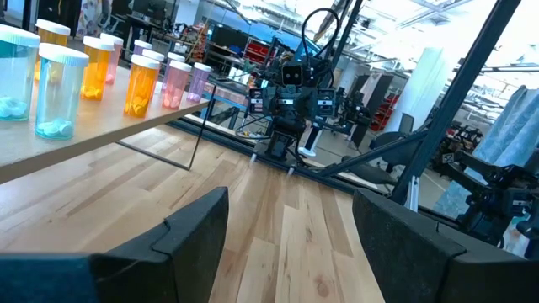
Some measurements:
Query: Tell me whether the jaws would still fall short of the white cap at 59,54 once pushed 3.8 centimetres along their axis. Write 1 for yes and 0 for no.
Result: 1
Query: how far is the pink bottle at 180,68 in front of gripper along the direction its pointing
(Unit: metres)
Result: 0.280 metres
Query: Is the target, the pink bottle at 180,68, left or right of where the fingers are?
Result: Left
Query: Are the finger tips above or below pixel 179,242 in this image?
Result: Above
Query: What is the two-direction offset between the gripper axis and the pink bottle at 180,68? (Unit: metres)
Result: Left: 0.131 metres; up: 0.039 metres
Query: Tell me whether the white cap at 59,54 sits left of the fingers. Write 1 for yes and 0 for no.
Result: 1
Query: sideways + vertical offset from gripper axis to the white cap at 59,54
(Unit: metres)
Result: Left: 0.151 metres; up: 0.056 metres
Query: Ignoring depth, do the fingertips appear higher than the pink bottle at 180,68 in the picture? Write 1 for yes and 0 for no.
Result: 0
